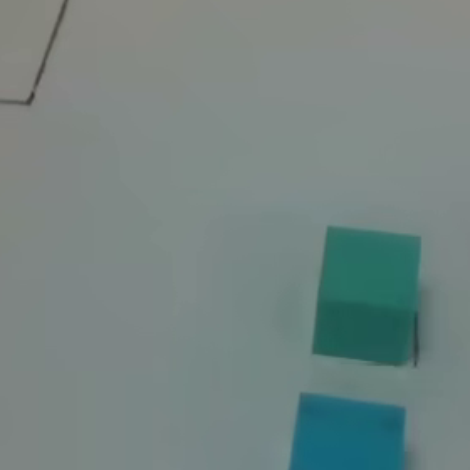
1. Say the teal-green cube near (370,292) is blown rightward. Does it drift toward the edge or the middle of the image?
The edge
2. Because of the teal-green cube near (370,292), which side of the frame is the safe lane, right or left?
Left
